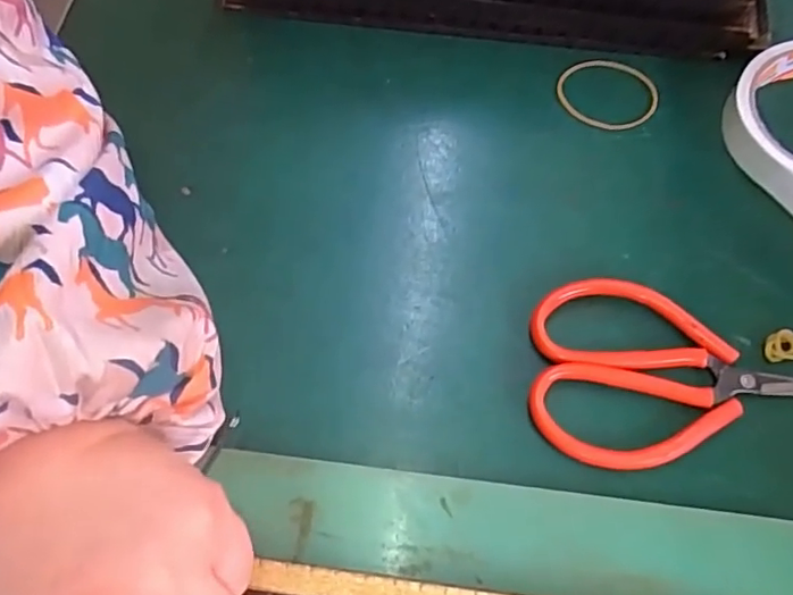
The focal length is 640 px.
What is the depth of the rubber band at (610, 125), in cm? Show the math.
Edges: (556, 94), (659, 95)
Real span ≈ 5.3 cm
Span in pixels = √((659 - 556)² + (95 - 94)²) = 103 px
Distance from the camera = focal length × real span / span in pixels = 640 × 5.3 / 103 = 32.9 cm
